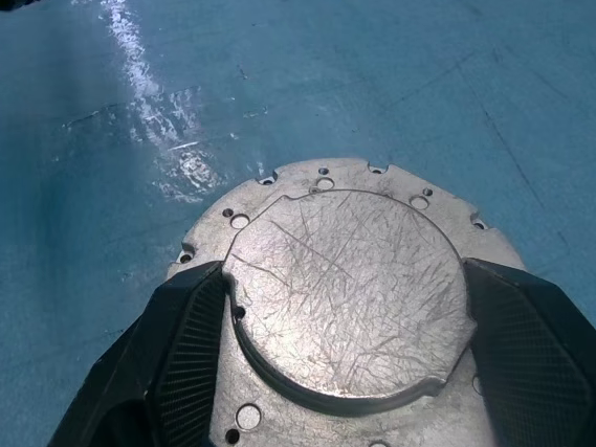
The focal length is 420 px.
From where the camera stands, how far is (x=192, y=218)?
0.158 metres

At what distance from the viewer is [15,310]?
0.135 meters

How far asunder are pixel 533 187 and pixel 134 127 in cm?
17.4

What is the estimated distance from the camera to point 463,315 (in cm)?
9.3

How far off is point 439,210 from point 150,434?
90 millimetres

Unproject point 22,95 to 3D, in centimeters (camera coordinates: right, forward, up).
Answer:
(-12.7, 18.9, 5.9)

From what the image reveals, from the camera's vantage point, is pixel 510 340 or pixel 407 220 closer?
pixel 510 340

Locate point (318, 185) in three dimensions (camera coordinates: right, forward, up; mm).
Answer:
(6, 122, 11)

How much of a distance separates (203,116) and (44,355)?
11.4cm

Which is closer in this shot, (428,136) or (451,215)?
(451,215)

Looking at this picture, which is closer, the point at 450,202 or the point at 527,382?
the point at 527,382

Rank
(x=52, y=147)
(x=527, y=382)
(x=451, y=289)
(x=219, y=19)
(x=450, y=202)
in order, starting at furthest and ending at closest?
(x=219, y=19) → (x=52, y=147) → (x=450, y=202) → (x=451, y=289) → (x=527, y=382)

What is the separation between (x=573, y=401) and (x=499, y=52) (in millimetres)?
212

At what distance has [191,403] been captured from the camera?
7.3cm

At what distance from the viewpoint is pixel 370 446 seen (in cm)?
8.1

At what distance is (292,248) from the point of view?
10.6cm

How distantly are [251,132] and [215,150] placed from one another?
0.019 m

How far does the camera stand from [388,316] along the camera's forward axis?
0.094 metres

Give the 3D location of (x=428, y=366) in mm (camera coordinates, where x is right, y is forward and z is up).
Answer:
(28, 87, -30)

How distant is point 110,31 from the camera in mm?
218

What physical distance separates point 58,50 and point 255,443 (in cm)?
21.5

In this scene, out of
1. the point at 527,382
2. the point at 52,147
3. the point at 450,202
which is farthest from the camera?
the point at 52,147

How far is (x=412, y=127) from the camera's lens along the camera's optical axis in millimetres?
190
